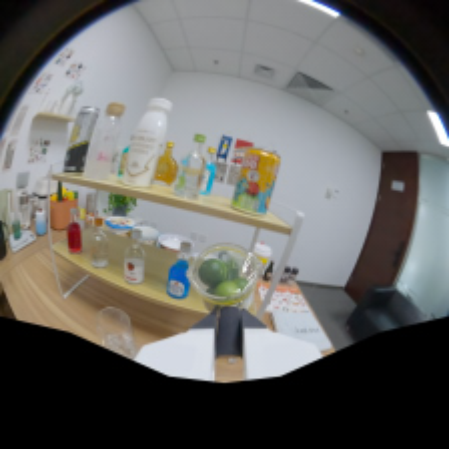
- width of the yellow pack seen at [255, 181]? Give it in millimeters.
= 50
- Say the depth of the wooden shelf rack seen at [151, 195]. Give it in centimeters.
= 21.8
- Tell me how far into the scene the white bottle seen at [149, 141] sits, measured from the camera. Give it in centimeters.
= 21.6
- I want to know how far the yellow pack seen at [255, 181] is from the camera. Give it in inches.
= 8.9
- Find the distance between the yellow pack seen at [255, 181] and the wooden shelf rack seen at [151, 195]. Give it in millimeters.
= 141
